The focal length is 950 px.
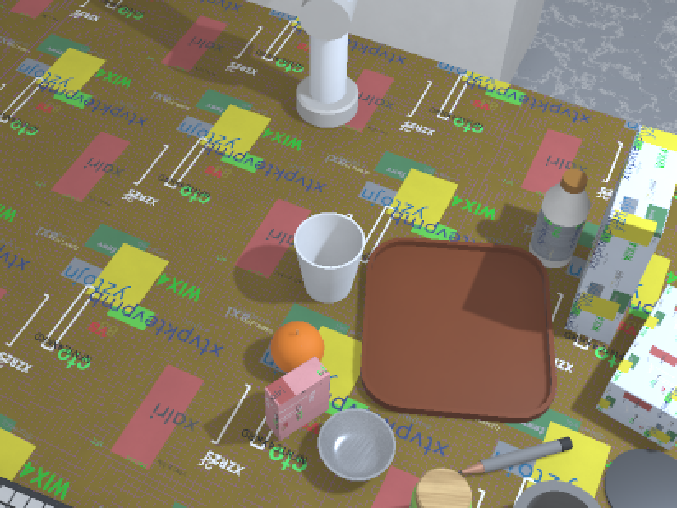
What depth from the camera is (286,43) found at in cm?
153.1

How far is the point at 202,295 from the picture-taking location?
1.233 m

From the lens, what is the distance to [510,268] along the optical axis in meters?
1.269

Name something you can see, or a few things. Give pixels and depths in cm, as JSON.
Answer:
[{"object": "box", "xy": [669, 367], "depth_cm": 111.4}, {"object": "coaster", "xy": [653, 494], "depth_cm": 108.8}, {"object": "bottle", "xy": [561, 221], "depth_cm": 119.9}, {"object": "bowl", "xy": [357, 444], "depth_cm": 111.0}]

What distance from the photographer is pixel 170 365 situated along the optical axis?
116.8 centimetres

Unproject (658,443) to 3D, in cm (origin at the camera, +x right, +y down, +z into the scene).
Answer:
(36.7, 21.7, 112.7)

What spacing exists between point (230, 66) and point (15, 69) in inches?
13.46

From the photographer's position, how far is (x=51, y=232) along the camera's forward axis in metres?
1.286

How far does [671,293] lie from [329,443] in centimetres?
45.0

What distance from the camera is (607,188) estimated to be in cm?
136.3

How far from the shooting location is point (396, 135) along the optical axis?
55.65 inches

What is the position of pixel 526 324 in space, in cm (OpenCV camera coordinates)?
(23.6, 8.8, 121.8)

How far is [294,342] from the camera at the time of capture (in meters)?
1.126
